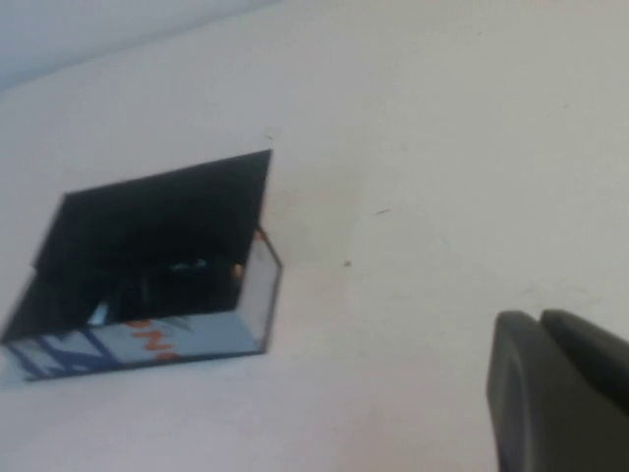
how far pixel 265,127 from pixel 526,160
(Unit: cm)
The distance is about 22.2 centimeters.
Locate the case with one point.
147,259
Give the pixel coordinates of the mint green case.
I don't see any mint green case in this image.
